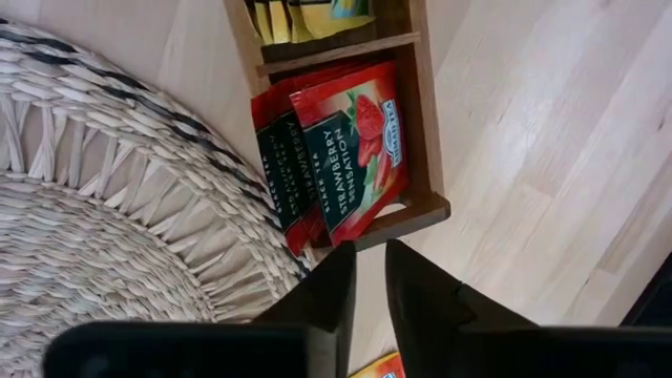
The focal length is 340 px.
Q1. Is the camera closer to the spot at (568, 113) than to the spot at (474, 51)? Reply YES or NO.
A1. NO.

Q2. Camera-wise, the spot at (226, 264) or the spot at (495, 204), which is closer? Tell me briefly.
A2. Closer: the spot at (226, 264)

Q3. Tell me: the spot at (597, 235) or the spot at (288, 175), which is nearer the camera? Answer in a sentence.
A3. The spot at (288, 175) is nearer the lens.

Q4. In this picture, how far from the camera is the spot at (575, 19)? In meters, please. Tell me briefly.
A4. 0.216 meters from the camera.

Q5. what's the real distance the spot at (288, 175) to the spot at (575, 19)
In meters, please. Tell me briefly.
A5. Approximately 0.219 meters.

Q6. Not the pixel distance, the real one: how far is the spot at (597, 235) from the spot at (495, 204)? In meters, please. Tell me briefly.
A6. About 0.125 meters, straight-line.

